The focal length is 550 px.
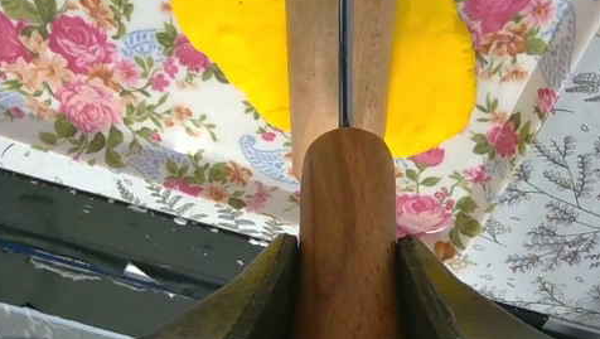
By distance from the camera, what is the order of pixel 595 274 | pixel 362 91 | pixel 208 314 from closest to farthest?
pixel 208 314 < pixel 362 91 < pixel 595 274

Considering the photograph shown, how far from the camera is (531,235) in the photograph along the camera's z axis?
0.280 m

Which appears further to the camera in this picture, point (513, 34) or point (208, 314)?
point (513, 34)

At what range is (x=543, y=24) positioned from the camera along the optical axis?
21.7cm

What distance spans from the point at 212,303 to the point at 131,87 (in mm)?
199

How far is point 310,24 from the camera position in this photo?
0.613ft

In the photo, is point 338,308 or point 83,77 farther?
point 83,77

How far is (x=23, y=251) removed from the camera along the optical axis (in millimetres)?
361

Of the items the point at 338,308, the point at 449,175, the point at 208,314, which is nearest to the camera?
the point at 208,314

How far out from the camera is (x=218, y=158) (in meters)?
0.289

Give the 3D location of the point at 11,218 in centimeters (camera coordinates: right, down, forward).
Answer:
(-17.5, 3.0, 34.9)

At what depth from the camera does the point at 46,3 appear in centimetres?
25.8

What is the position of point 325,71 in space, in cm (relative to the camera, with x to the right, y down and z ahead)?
(1.0, -3.5, 19.4)

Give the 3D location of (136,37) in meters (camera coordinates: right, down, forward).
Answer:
(-0.074, -0.060, 0.258)

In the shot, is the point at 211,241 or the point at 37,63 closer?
the point at 37,63

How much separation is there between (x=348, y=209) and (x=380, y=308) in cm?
2.8

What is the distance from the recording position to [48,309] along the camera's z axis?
0.391m

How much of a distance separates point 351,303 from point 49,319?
346 millimetres

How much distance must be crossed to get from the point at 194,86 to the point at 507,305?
21.6cm

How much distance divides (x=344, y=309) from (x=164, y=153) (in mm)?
202

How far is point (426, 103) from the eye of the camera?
0.775 feet

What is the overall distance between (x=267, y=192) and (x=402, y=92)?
0.317ft

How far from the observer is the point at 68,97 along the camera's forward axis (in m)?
0.288
